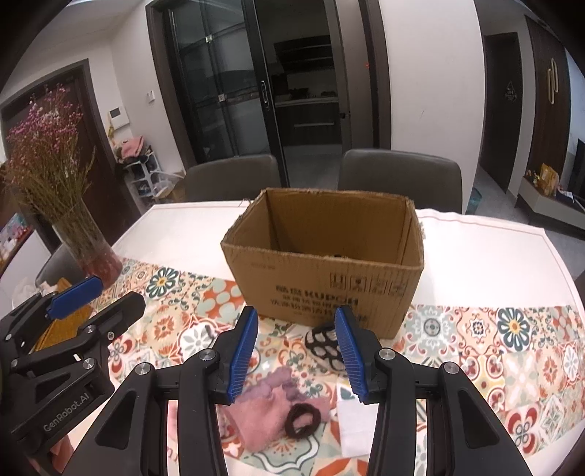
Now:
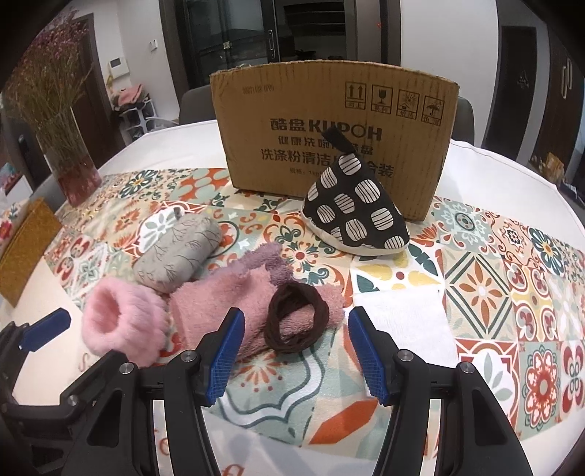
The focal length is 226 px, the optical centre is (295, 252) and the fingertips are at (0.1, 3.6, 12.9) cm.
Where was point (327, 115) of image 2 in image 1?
[317, 289]
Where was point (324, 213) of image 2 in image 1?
[318, 350]
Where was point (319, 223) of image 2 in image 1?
[315, 354]
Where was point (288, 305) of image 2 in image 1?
[297, 414]
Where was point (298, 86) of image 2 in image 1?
[293, 270]
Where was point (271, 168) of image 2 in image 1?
[278, 308]
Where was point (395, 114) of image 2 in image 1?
[368, 292]
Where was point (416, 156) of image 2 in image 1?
[384, 312]
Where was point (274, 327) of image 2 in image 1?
[290, 425]
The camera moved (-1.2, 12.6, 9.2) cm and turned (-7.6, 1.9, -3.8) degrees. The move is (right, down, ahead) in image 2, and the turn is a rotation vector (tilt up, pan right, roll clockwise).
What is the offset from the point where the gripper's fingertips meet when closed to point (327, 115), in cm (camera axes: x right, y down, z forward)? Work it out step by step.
Match in image 1: (317, 289)
Lens distortion: too large to triangulate
Depth by eye ≈ 16.5 cm
Right of the camera ≈ 2.6 cm
Down from the camera ≈ -11.5 cm
From the fingertips = (right, down, depth) − fingertips = (2.6, -11.5, 16.5) − (0.1, 3.6, 12.9) = (2.5, -15.1, 3.6) cm
Would the fingertips close on that exact spot? no
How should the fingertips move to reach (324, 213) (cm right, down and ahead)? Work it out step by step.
Match in image 1: (318, 350)
Lens distortion: too large to triangulate
Depth by eye ≈ 19.6 cm
Right of the camera = (x − centre x) × depth / focal length = (324 − 295) × 19.6 / 226 = 2.5 cm
Down from the camera = (y − centre y) × depth / focal length = (213 − 252) × 19.6 / 226 = -3.4 cm
From the fingertips = (right, down, depth) − fingertips = (2.5, -3.4, 19.6) − (0.1, 3.6, 12.9) = (2.4, -7.0, 6.7) cm
Would the fingertips close on that exact spot? no
